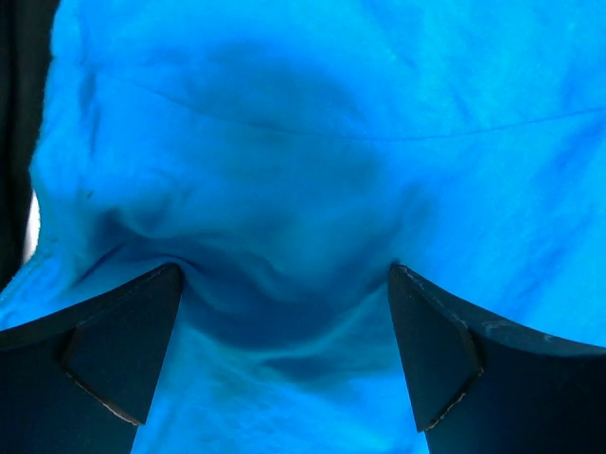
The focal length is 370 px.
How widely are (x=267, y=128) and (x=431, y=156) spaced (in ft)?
0.196

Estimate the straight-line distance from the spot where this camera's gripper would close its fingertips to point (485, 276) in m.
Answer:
0.082

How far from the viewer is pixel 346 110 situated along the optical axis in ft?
0.421

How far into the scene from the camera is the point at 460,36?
0.401 feet

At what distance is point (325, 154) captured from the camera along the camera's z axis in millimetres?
133

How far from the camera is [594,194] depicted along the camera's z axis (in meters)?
0.137

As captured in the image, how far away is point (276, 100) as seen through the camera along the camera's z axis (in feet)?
0.414

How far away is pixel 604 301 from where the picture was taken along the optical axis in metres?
0.154

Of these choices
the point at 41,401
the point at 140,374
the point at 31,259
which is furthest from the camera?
the point at 31,259

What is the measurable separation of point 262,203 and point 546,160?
105 millimetres

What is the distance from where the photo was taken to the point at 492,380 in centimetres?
6.9

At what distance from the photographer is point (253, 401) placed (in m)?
0.163

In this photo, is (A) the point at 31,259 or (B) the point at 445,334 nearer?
(B) the point at 445,334

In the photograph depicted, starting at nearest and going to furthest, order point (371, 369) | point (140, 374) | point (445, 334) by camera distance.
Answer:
point (445, 334)
point (140, 374)
point (371, 369)

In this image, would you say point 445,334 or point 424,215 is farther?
point 424,215

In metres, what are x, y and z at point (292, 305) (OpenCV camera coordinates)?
(-0.001, 0.030, 0.148)

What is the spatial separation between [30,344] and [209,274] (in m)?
0.078

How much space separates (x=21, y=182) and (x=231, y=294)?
0.283ft

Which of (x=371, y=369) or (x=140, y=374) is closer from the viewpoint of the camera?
(x=140, y=374)

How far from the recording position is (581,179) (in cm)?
13.6

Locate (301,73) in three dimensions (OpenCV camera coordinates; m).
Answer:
(0.002, -0.052, 0.123)

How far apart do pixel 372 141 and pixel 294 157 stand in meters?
0.028

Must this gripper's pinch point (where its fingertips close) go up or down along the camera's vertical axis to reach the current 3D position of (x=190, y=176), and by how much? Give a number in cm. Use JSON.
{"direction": "up", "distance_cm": 3.6}

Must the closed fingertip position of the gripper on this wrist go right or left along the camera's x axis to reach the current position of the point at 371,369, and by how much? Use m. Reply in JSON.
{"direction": "right", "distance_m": 0.038}

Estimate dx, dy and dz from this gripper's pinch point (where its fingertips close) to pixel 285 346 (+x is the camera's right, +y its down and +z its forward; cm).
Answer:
(0.1, 3.1, 0.3)

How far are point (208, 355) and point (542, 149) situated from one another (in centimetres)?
15.1

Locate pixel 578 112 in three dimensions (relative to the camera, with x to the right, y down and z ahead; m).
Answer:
(0.099, -0.042, 0.129)
